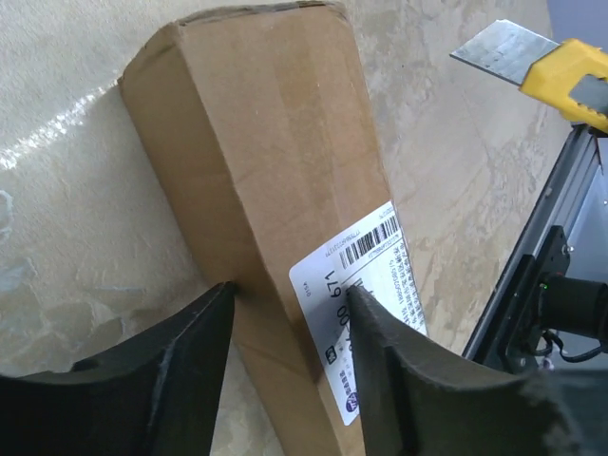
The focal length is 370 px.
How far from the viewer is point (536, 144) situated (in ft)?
1.434

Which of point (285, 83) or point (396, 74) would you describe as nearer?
point (285, 83)

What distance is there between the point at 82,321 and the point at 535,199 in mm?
478

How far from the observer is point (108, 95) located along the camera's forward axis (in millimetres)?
152

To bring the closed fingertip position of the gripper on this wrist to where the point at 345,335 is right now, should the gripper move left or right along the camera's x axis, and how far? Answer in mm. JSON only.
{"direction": "right", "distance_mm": 22}

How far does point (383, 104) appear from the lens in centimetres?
25.9

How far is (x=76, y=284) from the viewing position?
0.149m

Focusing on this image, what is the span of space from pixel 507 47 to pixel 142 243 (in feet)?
0.547

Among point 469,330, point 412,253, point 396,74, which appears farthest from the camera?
point 469,330

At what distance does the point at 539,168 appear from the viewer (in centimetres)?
44.6

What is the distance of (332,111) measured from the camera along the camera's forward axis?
13.7 centimetres

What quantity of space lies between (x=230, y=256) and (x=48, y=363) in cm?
8.5

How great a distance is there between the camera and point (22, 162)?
0.445ft

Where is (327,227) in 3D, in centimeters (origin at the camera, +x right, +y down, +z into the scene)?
(0.6, -0.1, 13.9)

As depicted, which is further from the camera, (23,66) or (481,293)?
(481,293)

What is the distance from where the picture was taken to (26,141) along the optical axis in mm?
136

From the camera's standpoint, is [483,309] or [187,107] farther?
[483,309]

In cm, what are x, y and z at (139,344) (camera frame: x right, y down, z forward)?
(-4.0, 2.6, 8.5)

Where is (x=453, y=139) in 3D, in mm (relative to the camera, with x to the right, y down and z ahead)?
(124, -80, 320)

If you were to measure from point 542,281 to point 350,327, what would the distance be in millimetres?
394

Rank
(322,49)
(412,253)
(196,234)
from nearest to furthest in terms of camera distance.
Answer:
(322,49), (196,234), (412,253)

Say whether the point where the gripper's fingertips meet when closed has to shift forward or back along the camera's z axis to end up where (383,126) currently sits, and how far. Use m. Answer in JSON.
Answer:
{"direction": "forward", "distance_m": 0.112}

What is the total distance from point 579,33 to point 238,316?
547 millimetres

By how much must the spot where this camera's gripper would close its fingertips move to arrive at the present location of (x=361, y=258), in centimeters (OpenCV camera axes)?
(2.9, -1.3, 0.4)

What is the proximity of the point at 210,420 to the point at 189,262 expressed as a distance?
8.4 centimetres

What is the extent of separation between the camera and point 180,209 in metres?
0.159

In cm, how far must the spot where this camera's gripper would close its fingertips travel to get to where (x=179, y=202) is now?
6.1
